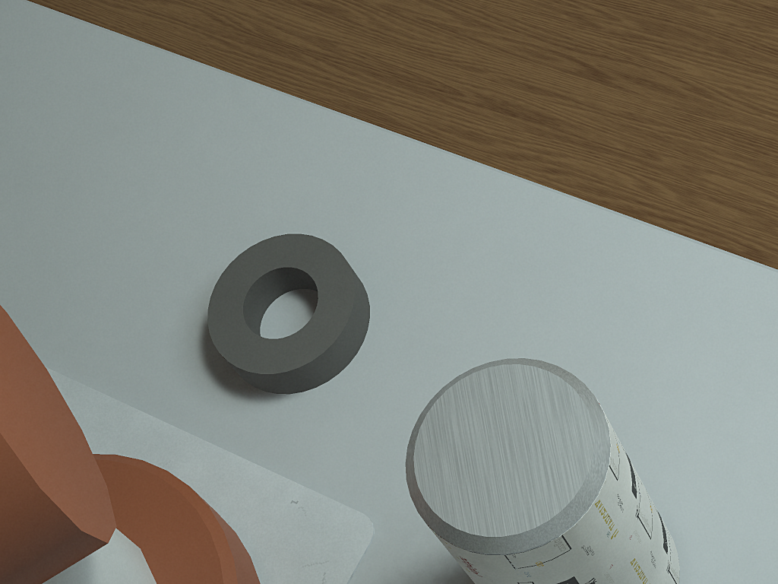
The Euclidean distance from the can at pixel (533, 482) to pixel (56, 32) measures 414mm.
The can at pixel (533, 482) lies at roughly 617mm from the camera.
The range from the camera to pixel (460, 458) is 628mm.
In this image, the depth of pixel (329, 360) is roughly 791mm.
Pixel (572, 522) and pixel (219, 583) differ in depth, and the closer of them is pixel (572, 522).
